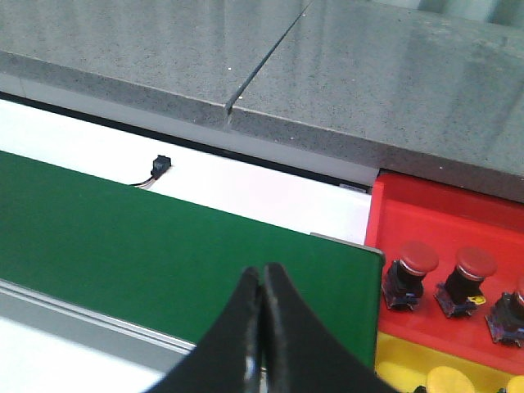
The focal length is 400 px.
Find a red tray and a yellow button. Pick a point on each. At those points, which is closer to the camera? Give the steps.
Red tray: at (450, 219), depth ≈ 55.7 cm
Yellow button: at (444, 380), depth ≈ 30.9 cm
Comparison: 30.9 < 55.7
Closer: yellow button
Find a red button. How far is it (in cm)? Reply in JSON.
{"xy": [419, 257], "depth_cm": 39.9}
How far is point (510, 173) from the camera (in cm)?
49.4
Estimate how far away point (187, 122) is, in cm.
59.7
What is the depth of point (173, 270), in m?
0.374
